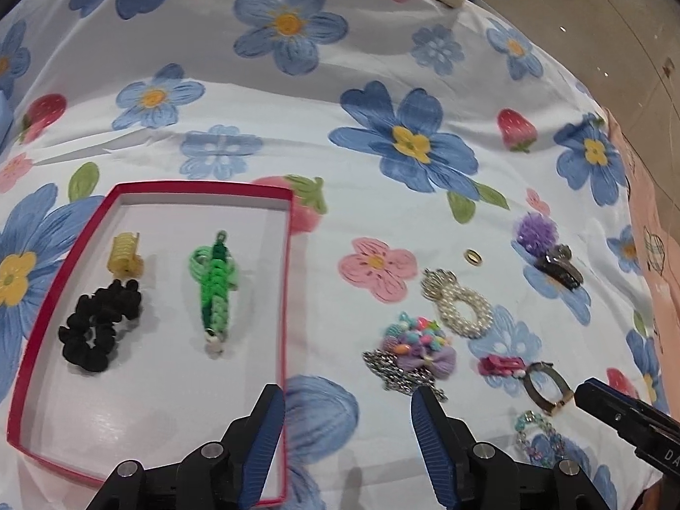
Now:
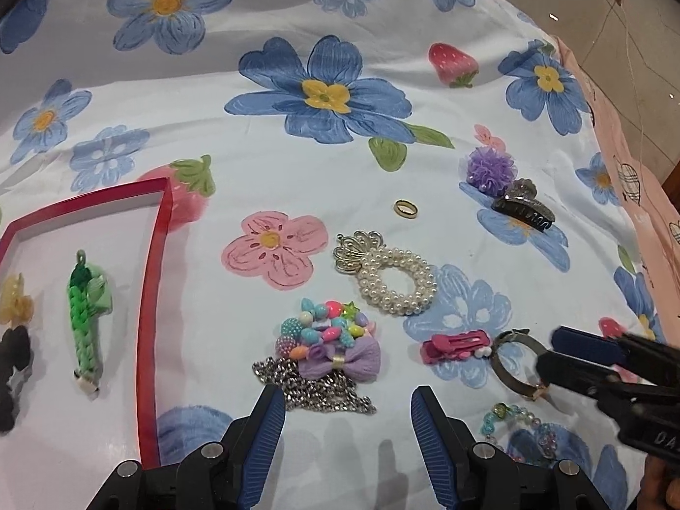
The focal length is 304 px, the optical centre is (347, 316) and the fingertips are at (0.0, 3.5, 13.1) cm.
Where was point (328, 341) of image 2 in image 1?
[423, 344]
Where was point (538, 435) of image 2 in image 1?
[552, 441]
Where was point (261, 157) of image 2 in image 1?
[364, 191]
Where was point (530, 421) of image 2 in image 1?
[548, 429]
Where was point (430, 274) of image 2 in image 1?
[489, 310]
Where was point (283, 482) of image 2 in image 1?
[381, 440]
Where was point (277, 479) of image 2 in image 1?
[375, 437]
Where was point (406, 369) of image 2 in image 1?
[467, 375]
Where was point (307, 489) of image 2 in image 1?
[398, 448]
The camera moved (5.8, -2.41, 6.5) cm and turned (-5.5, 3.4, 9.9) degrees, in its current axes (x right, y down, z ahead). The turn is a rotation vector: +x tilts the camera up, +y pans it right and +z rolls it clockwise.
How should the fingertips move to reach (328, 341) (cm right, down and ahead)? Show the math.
Same point in image 1: (423, 344)
Lens distortion: small
With the camera's turn undone = (423, 344) rotated by (5.5, -3.4, -9.9) degrees = (405, 303)
Disparity in x = 405 - 328 = 77 px
Pixels from centre = 405 - 347 = 58 px
Depth = (focal length · move right - pixels from centre · move ahead) / disparity = (304 · 5.8 - 58 · 6.5) / 77 = (1763.2 - 377) / 77 = 1386.2 / 77 = 18.0 cm
Right of the camera = (x - centre x) · depth / focal length = (328 - 347) · 18.0 / 304 = -1.1 cm
Down from the camera = (y - centre y) · depth / focal length = (341 - 316) · 18.0 / 304 = 1.5 cm
From the fingertips = (right, down, depth) - fingertips = (-1.1, 1.5, 18.0) - (0.0, 3.5, 13.1) = (-1.1, -2.0, 4.9) cm
Would closing now pinch that exact spot? no
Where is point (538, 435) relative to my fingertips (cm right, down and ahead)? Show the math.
Same point in image 1: (552, 441)
Lens distortion: significant, but it mostly cancels in the depth
With the camera's turn undone = (552, 441) rotated by (5.5, -3.4, -9.9) degrees = (536, 372)
Disparity in y = 372 - 435 = -63 px
Pixels from centre = 372 - 316 = 56 px
Depth = (focal length · move down - pixels from centre · move ahead) / disparity = (304 · (-2.41) - 56 · 6.5) / (-63) = (-732.64 - 364) / (-63) = -1096.64 / (-63) = 17.4 cm
Right of the camera ≈ 13.6 cm
Down from the camera ≈ 8.6 cm
From the fingertips = (right, down, depth) - fingertips = (13.6, 8.6, 17.4) - (0.0, 3.5, 13.1) = (13.6, 5.1, 4.3) cm
Would closing now pinch that exact spot? no
